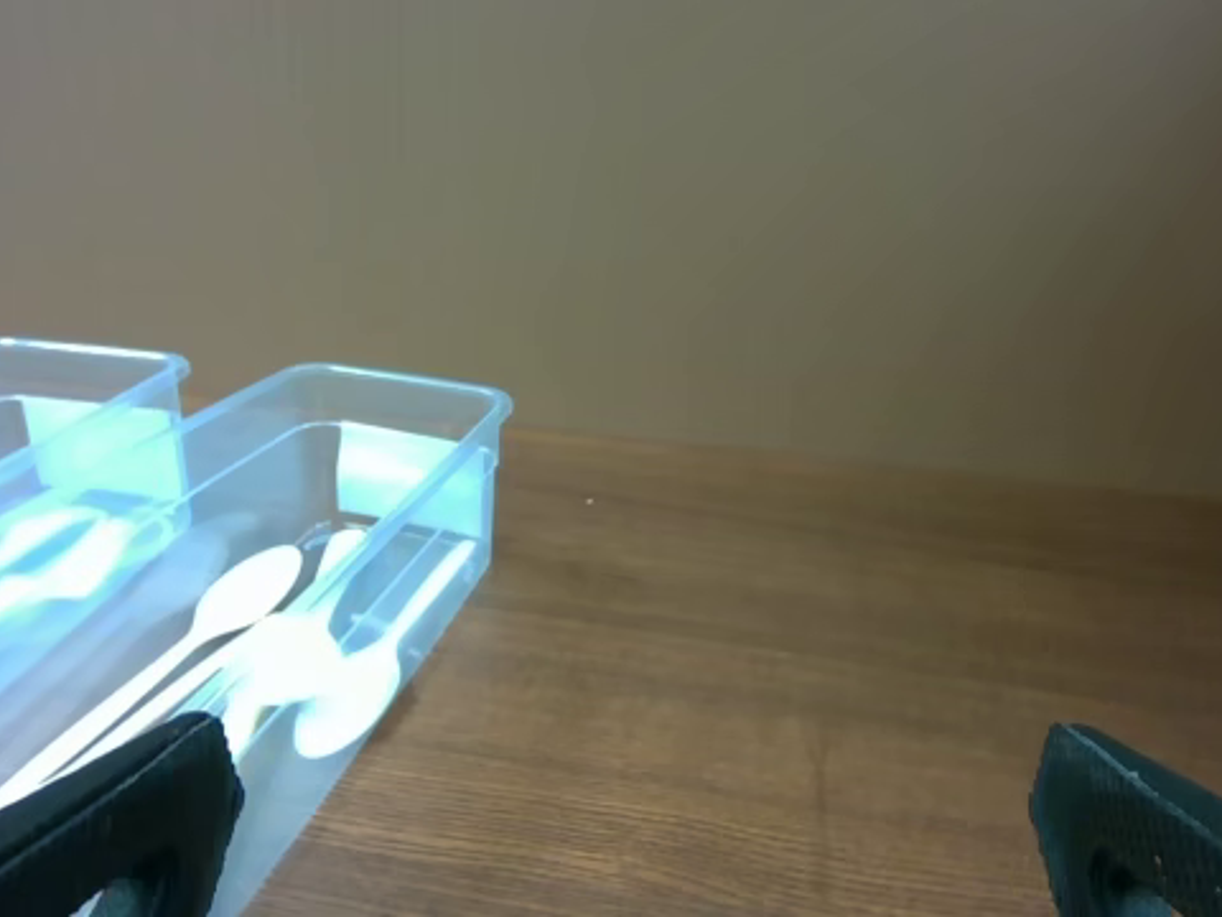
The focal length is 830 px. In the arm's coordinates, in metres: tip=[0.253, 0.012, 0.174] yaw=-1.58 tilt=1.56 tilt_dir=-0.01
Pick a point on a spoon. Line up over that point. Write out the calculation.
Spoon: pixel (344, 711)
Where the gripper would land: below the image
Offset right in the image ≈ -0.105 m
Offset up in the image ≈ 0.186 m
Image right, in the arm's axes = (cos(yaw), sin(yaw)) = (cos(-1.58), sin(-1.58)) = (-0.009, -1.000)
Image up, in the arm's axes = (-sin(yaw), cos(yaw)) = (1.000, -0.009)
Move = offset right * image right + offset up * image up = -0.105 * (-0.009, -1.000) + 0.186 * (1.000, -0.009) = (0.187, 0.103) m
New position = tip + move = (0.253, 0.012) + (0.187, 0.103) = (0.440, 0.115) m
Distance to move = sqrt(0.187^2 + 0.103^2) = 0.213 m
Lined up already (within 0.02 m)? 0.213 >= 0.02, so no
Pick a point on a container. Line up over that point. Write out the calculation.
Container: pixel (344, 449)
Where the gripper would land: below the image
Offset right in the image ≈ -0.156 m
Offset up in the image ≈ 0.355 m
Image right, in the arm's axes = (cos(yaw), sin(yaw)) = (cos(-1.58), sin(-1.58)) = (-0.009, -1.000)
Image up, in the arm's axes = (-sin(yaw), cos(yaw)) = (1.000, -0.009)
Move = offset right * image right + offset up * image up = -0.156 * (-0.009, -1.000) + 0.355 * (1.000, -0.009) = (0.356, 0.153) m
New position = tip + move = (0.253, 0.012) + (0.356, 0.153) = (0.609, 0.165) m
Distance to move = sqrt(0.356^2 + 0.153^2) = 0.387 m
Lined up already (within 0.02 m)? 0.387 >= 0.02, so no
